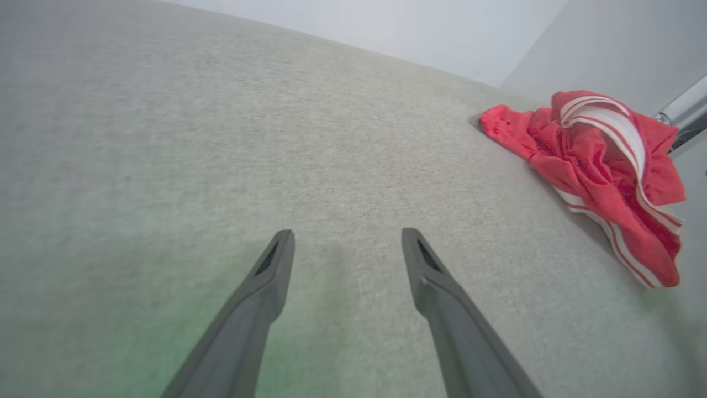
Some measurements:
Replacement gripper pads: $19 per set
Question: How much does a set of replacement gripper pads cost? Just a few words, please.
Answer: $19 per set

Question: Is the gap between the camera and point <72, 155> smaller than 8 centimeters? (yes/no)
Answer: No.

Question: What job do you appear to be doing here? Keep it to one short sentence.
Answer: I seem to be handling a crumpled piece of fabric, perhaps to pick it up or fold it.

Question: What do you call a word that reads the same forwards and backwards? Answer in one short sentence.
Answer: It is called a palindrome.

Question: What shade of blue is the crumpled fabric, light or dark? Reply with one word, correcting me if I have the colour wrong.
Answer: Red

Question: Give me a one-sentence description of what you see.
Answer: A crumpled red fabric item with white stripes lies at the right side of a plain greyish surface, with the two dark tips of my gripper pointing in from the bottom.

